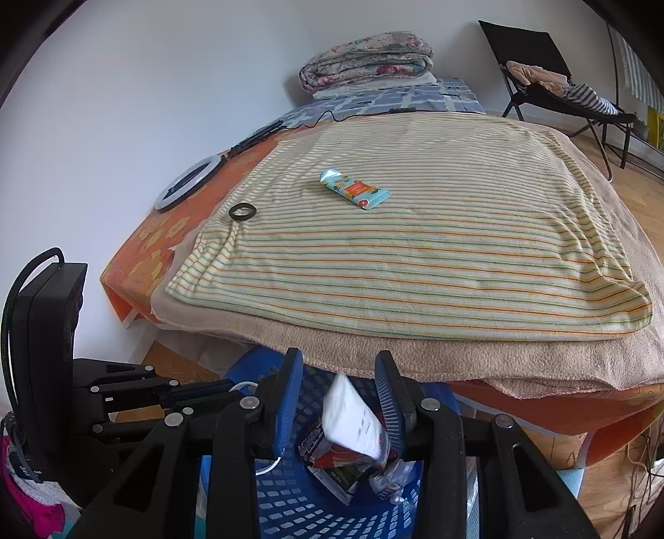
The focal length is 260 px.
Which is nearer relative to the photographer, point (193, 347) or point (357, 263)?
point (357, 263)

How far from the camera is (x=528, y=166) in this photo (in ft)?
0.786

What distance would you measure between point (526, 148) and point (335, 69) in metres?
1.219

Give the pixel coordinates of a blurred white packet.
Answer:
(353, 419)

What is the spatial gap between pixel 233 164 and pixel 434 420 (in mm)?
716

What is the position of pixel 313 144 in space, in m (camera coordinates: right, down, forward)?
(-0.040, -0.270, 0.425)

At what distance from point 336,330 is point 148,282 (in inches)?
14.01

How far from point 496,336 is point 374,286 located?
0.097 metres

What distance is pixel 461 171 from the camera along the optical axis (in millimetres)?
259

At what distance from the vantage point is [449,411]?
2.71 inches

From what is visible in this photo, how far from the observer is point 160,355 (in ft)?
2.214

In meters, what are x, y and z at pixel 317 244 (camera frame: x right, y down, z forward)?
(-0.016, -0.043, 0.245)

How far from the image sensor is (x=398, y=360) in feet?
0.513

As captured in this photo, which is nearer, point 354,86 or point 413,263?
point 413,263

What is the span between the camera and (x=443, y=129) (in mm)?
349

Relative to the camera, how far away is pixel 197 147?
2.571 ft

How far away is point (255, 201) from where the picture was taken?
341 millimetres

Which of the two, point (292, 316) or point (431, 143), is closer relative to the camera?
point (292, 316)
